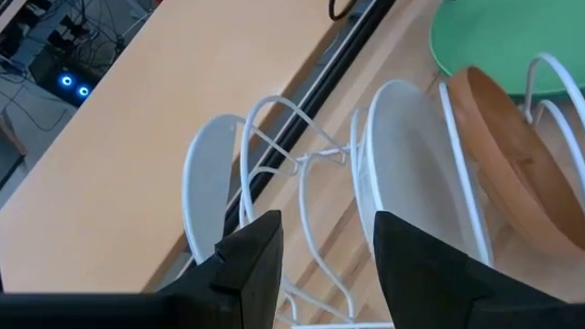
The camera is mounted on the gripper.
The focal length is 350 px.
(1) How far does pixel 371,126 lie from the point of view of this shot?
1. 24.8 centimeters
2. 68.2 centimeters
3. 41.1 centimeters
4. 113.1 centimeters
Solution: 1.
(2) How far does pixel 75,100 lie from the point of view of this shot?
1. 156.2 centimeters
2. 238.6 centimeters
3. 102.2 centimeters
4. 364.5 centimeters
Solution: 2.
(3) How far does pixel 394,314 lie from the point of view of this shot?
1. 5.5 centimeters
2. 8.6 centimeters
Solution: 2.
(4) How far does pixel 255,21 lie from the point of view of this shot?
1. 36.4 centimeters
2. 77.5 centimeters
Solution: 2.
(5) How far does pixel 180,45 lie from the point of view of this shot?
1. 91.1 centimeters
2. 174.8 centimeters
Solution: 1.
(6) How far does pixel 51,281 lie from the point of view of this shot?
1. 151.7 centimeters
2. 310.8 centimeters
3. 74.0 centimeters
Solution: 3.
